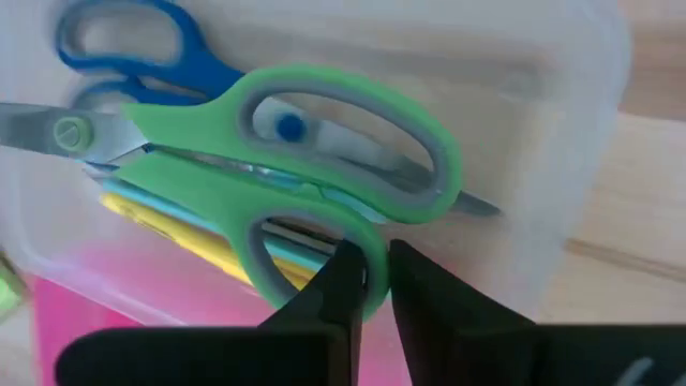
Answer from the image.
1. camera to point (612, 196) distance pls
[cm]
10.8 cm.
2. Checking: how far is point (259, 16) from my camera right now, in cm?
13.5 cm.
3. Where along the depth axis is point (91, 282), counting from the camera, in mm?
208 mm.
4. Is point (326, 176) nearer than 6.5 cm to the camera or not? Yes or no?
No.
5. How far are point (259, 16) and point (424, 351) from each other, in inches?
5.1 in.
